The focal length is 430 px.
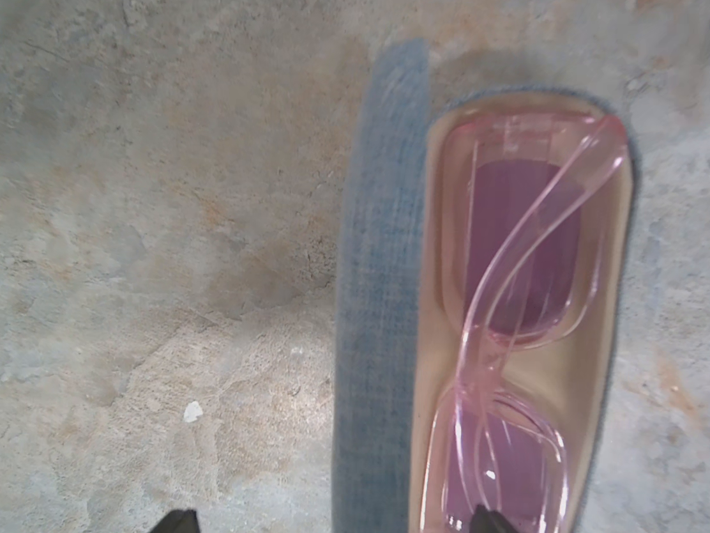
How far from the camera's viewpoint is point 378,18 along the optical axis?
13.6 cm

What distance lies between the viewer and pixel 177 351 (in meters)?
0.157

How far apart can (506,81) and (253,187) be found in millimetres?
88

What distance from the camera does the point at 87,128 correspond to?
146 mm

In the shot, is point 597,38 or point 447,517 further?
point 447,517

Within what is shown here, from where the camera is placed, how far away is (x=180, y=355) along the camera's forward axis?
15.7cm

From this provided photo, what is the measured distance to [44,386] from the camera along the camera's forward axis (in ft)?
0.532

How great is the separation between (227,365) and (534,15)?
0.148m

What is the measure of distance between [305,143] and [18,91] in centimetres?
10.1

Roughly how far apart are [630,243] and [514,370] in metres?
0.053

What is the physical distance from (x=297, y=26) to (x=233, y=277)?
80mm

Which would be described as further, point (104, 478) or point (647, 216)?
point (104, 478)

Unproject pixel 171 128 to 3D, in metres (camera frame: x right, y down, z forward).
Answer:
(-0.063, -0.044, 0.145)

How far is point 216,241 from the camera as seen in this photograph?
0.492 feet

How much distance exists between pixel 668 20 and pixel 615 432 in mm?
125

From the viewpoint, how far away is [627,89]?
136 millimetres

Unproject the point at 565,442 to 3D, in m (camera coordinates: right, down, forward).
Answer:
(0.073, 0.058, 0.151)

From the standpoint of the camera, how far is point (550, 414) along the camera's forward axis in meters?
0.149

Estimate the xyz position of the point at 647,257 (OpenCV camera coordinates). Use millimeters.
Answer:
(95, -2, 144)

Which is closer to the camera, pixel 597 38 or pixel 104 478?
pixel 597 38

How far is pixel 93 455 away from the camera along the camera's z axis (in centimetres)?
16.6
